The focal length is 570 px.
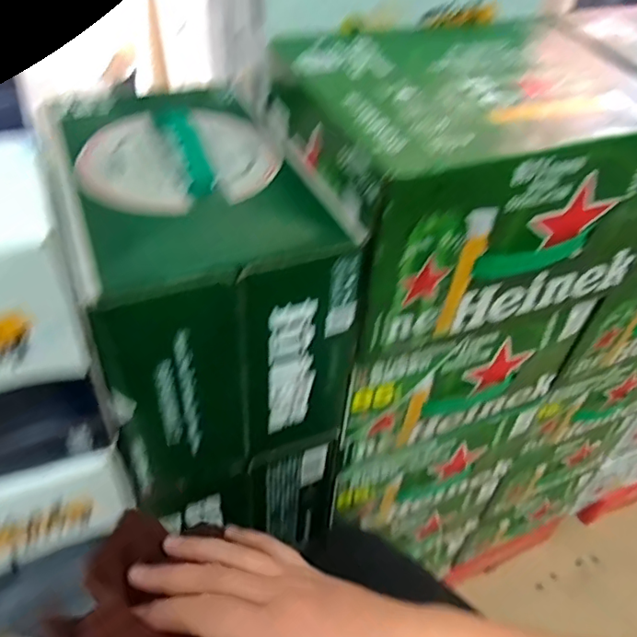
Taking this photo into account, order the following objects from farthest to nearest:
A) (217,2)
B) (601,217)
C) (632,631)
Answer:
(632,631) > (217,2) > (601,217)

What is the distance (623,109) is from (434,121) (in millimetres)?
163

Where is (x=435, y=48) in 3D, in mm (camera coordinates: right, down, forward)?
(96, -221, 466)

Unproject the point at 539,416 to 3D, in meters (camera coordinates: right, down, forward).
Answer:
(0.287, 0.127, 0.738)

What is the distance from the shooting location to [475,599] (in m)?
1.12

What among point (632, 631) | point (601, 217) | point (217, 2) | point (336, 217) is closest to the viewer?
point (336, 217)

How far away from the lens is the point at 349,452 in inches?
21.60

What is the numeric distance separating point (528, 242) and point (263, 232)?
19.5cm

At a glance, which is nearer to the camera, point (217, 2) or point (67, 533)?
point (67, 533)

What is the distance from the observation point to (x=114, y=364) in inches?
13.66

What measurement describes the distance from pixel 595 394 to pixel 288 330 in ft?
1.81

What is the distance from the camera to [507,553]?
1.15 m

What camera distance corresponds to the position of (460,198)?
0.35m

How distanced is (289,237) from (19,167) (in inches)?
5.95

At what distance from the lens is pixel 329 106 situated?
38.7 cm

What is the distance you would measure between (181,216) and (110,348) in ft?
0.31

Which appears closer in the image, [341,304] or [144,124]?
[341,304]

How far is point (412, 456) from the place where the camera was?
0.61 m

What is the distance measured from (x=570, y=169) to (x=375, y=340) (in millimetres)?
176

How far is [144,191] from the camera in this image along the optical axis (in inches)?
14.89

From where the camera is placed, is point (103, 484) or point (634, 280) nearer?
point (103, 484)

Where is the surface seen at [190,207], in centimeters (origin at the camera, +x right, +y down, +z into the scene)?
(-8.4, -7.2, 37.1)

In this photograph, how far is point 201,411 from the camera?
0.40m
